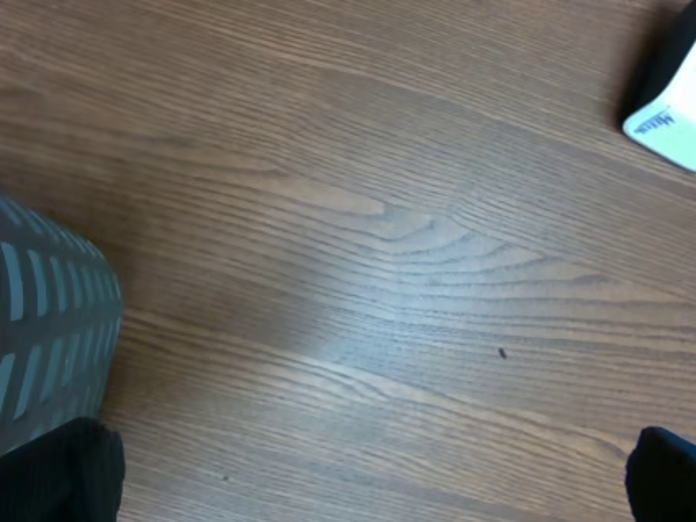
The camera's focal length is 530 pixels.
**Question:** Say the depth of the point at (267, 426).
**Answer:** 0.381 m.

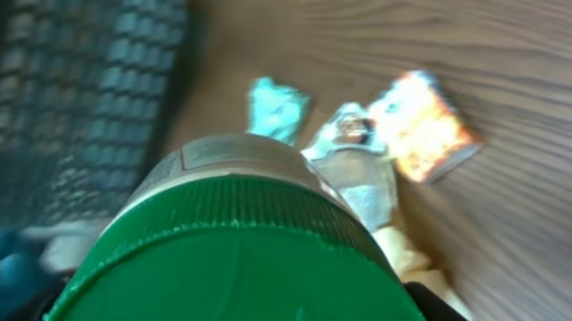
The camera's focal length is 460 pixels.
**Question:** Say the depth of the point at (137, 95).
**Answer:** 0.594 m.

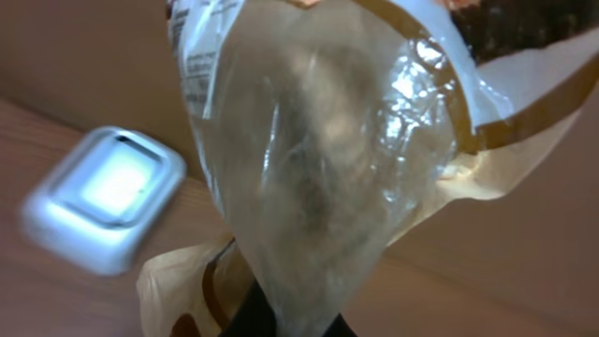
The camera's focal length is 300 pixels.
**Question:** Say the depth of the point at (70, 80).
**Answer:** 0.338 m.

